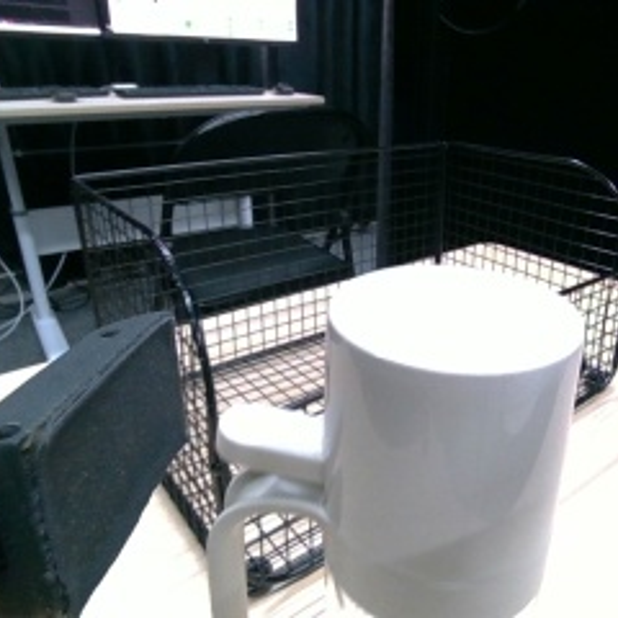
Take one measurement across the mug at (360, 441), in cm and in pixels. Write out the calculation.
True size ≈ 8.3 cm
Endpoints: (217, 441), (565, 441)
Apparent size = 565 - 217 = 348 px
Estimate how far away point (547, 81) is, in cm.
139.2
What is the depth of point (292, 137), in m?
1.089
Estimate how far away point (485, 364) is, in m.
0.102
